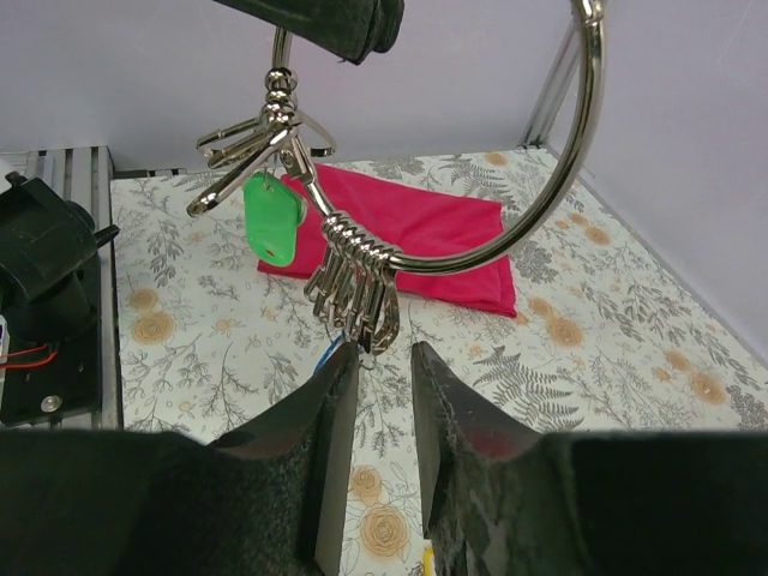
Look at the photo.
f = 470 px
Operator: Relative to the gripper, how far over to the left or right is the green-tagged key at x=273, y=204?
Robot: left 0.038 m
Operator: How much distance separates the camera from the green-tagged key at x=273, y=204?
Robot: 0.156 m
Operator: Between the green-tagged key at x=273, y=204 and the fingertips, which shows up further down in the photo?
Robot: the fingertips
